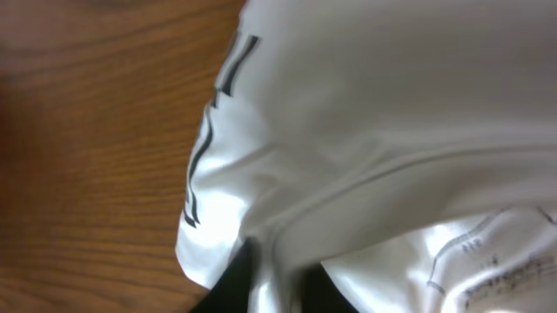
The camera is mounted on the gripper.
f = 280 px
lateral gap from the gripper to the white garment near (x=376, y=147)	5 cm to the right
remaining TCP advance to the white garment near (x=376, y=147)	6 cm
